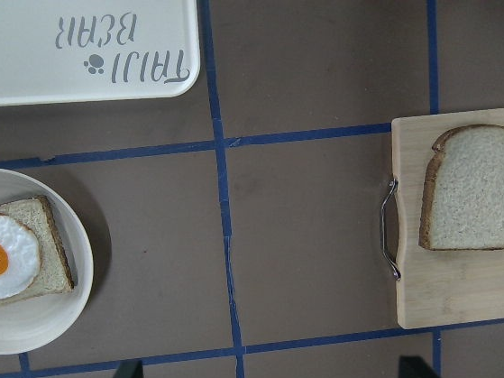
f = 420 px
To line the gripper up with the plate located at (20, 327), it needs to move 0.25 m left.
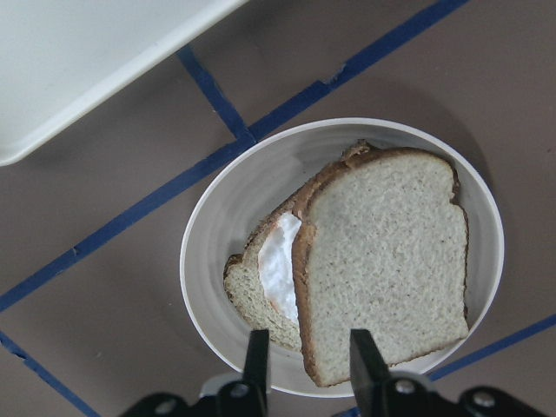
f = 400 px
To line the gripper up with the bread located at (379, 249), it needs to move 0.04 m right.
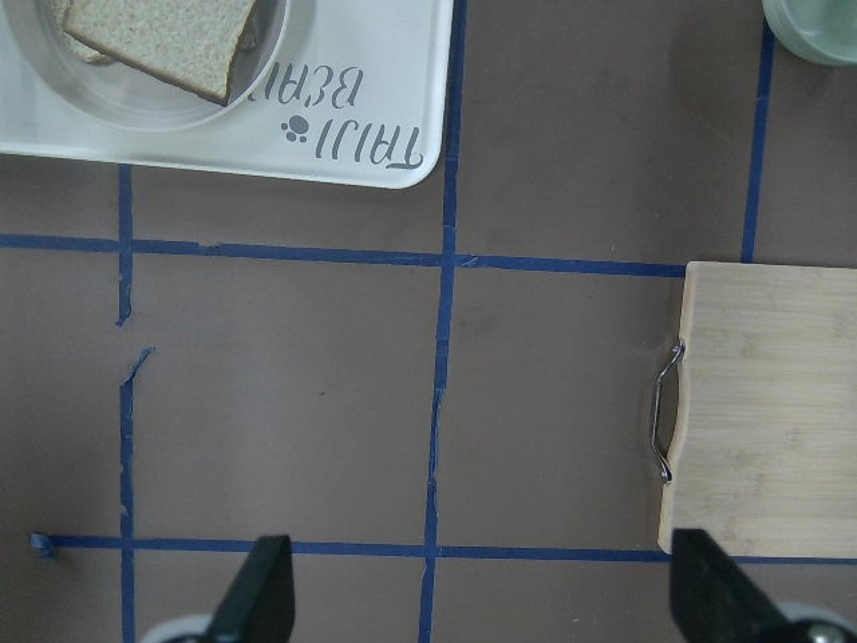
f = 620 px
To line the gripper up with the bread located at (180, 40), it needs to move 0.18 m left.
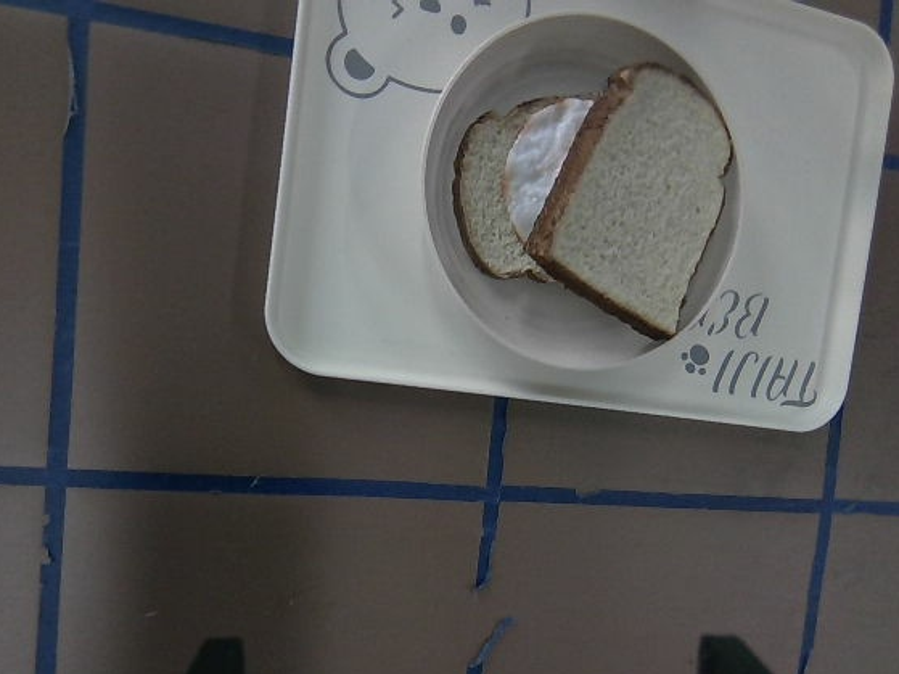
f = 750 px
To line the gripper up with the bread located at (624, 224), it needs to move 0.10 m right.
